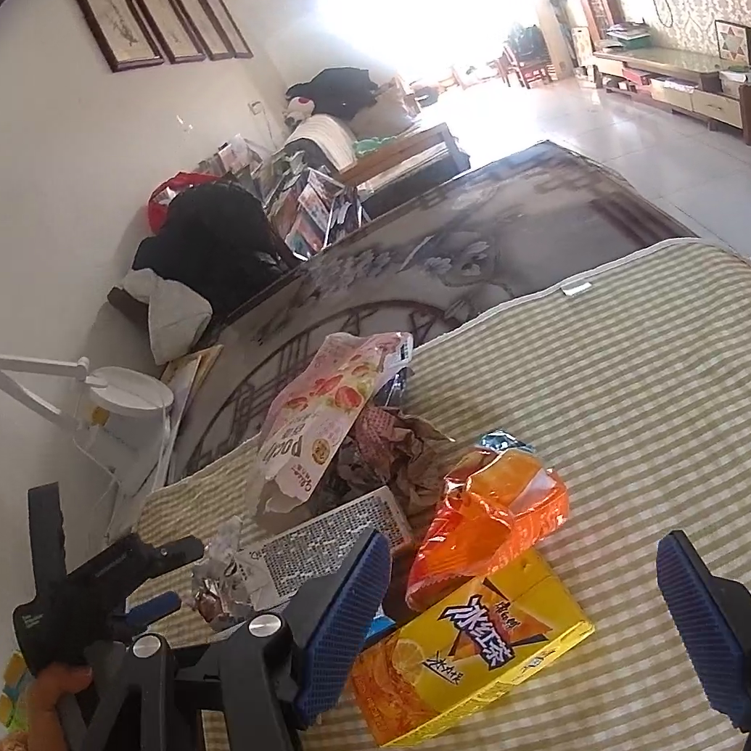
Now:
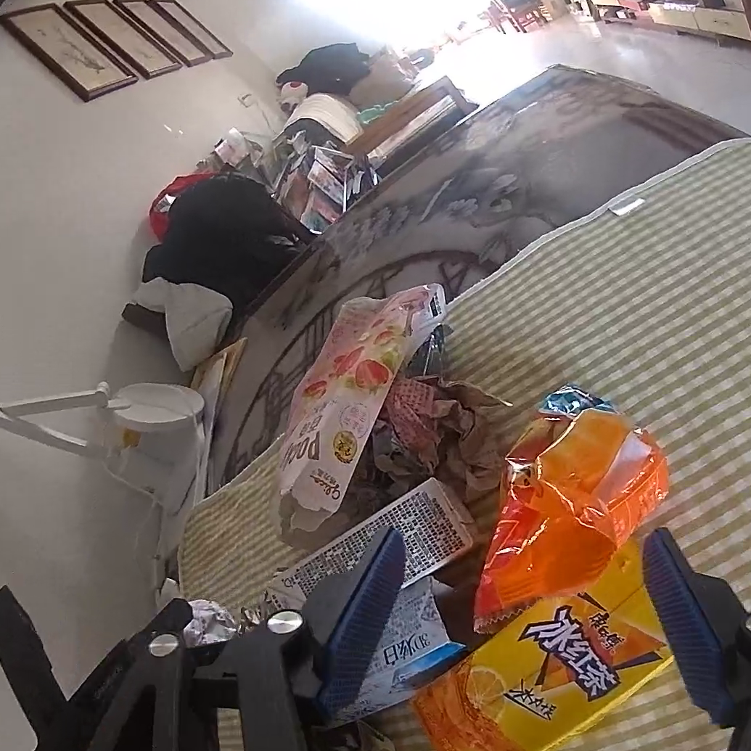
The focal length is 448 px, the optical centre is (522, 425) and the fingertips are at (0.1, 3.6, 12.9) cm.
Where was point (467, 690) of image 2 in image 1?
[393, 658]
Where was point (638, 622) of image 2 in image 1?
[532, 611]
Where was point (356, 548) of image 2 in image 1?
[317, 533]
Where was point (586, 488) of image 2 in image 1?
[503, 503]
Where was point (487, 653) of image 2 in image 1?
[412, 629]
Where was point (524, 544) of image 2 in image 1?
[452, 536]
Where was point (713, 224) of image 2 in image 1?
[643, 312]
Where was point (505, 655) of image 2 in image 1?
[426, 631]
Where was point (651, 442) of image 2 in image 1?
[558, 479]
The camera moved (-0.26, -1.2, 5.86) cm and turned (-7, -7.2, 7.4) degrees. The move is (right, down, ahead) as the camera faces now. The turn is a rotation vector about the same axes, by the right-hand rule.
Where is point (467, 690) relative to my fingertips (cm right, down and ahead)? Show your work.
Match in image 1: (393, 658)
Lens distortion: significant, but it mostly cancels in the depth
With the camera's turn undone = (393, 658) rotated by (7, 7.2, -7.4) degrees = (482, 598)
Shift in y = 598 - 690 = -92 px
Pixels from centre = 598 - 425 = 173 px
Depth = (focal length · move down - pixels from centre · move ahead) / shift = (448 · (-1.2) - 173 · 5.86) / (-92) = (-537.6 - 1013.78) / (-92) = -1551.38 / (-92) = 16.9 cm
Right of the camera ≈ -2.4 cm
Down from the camera ≈ 11.5 cm
Offset = (right, down, depth) - fingertips = (-2.4, 11.5, 16.9) - (0.1, 3.6, 12.9) = (-2.5, 7.9, 4.0) cm
Between the fingers? no
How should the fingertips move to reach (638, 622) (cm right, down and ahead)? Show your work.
Match in image 1: (532, 611)
Lens distortion: significant, but it mostly cancels in the depth
With the camera's turn undone = (532, 611) rotated by (7, 7.2, -7.4) degrees = (607, 545)
Shift in y = 545 - 622 = -77 px
Pixels from centre = 545 - 425 = 120 px
Depth = (focal length · move down - pixels from centre · move ahead) / shift = (448 · (-1.2) - 120 · 5.86) / (-77) = (-537.6 - 703.2) / (-77) = -1240.8 / (-77) = 16.1 cm
Right of the camera ≈ 4.6 cm
Down from the camera ≈ 7.8 cm
Offset = (right, down, depth) - fingertips = (4.6, 7.8, 16.1) - (0.1, 3.6, 12.9) = (4.5, 4.2, 3.2) cm
Between the fingers? no
